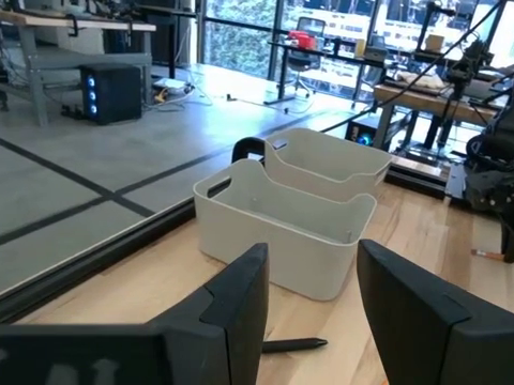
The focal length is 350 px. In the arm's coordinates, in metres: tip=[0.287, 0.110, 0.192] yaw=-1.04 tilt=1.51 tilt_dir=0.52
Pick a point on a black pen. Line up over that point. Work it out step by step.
Black pen: pixel (303, 343)
Where the gripper would land: below the image
Gap right in the image ≈ 0.040 m
Gap up in the image ≈ 0.141 m
Image right, in the arm's axes = (cos(yaw), sin(yaw)) = (cos(-1.04), sin(-1.04)) = (0.506, -0.862)
Image up, in the arm's axes = (-sin(yaw), cos(yaw)) = (0.862, 0.506)
Move = gap right × image right + gap up × image up = 0.040 × (0.506, -0.862) + 0.141 × (0.862, 0.506) = (0.142, 0.037) m
Target = tip + move = (0.287, 0.110) + (0.142, 0.037) = (0.429, 0.147) m
Length of the move = √(0.142² + 0.037²) = 0.147 m
Lined up before the move (within 0.02 m)? 0.147 ≥ 0.02, so no
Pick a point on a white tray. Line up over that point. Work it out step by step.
White tray: pixel (305, 271)
Where the gripper would land: below the image
Gap right in the image ≈ 0.039 m
Gap up in the image ≈ 0.203 m
Image right, in the arm's axes = (cos(yaw), sin(yaw)) = (cos(-1.04), sin(-1.04)) = (0.506, -0.862)
Image up, in the arm's axes = (-sin(yaw), cos(yaw)) = (0.862, 0.506)
Move = gap right × image right + gap up × image up = 0.039 × (0.506, -0.862) + 0.203 × (0.862, 0.506) = (0.195, 0.069) m
Target = tip + move = (0.287, 0.110) + (0.195, 0.069) = (0.482, 0.179) m
Length of the move = √(0.195² + 0.069²) = 0.207 m
Lined up before the move (within 0.02 m)? 0.207 ≥ 0.02, so no
